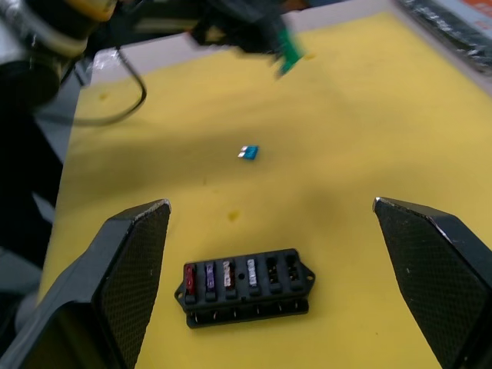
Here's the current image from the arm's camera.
> So how long's the fuse box?
10.8 centimetres
> Does the fuse box surpass 10 centimetres in width? (yes/no)
No
